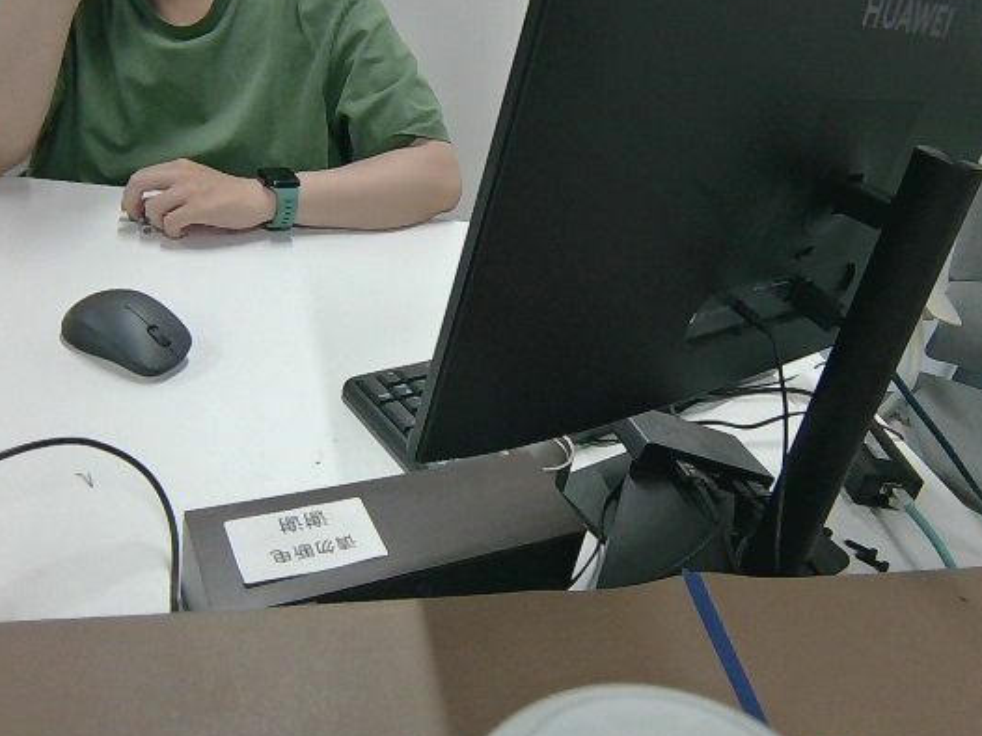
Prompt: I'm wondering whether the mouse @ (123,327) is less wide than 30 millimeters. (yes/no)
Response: no

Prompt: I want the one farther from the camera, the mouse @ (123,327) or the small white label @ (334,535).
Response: The mouse lies farther out.

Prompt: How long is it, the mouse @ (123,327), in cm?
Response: Estimated 9.7 centimeters.

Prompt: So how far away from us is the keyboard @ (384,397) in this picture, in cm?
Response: 69.9 centimeters, roughly.

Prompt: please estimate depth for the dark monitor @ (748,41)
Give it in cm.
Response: Around 41.6 centimeters.

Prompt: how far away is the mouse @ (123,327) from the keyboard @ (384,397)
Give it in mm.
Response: Roughly 213 millimeters in a straight line.

